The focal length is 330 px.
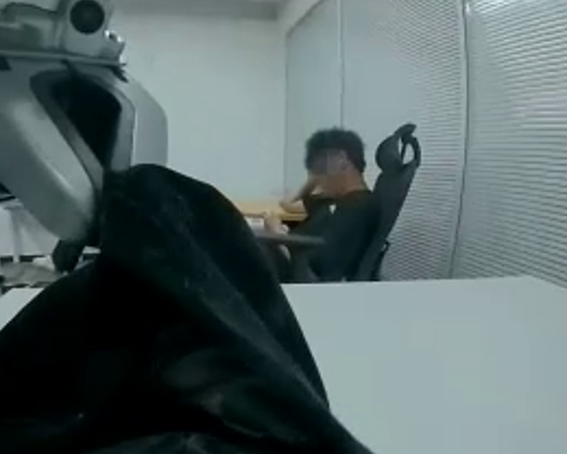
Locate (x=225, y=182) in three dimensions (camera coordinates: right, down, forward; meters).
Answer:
(-0.554, -0.447, 3.236)

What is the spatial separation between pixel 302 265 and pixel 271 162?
2411 mm

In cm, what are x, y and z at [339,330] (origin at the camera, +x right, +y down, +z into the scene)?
(6.6, 11.6, 37.2)

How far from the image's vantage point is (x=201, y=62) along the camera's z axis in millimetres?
3124

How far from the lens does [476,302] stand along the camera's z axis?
50.3 centimetres

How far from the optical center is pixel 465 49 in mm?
1322

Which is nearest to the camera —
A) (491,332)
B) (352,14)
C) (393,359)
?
(393,359)

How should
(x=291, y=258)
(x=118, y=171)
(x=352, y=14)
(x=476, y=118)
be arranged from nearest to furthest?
(x=118, y=171) → (x=291, y=258) → (x=476, y=118) → (x=352, y=14)

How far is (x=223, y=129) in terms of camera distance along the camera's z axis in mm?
3204

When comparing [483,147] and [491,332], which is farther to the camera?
[483,147]

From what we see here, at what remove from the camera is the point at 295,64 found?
3036 mm

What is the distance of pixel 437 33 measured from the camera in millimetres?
1462

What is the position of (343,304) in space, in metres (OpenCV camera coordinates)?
(0.085, 0.105, 0.458)

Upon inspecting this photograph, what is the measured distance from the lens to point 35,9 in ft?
0.40

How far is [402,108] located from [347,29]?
2.791 ft

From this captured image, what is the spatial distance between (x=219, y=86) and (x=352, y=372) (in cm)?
333.3

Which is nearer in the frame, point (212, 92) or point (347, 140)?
point (347, 140)

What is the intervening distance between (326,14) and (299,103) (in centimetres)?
77.8

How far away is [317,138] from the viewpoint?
143.5cm

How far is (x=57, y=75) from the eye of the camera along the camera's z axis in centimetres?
13.0

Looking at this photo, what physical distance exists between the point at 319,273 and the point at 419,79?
1.16 m

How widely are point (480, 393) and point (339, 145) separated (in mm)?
1220

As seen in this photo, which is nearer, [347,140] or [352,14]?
[347,140]
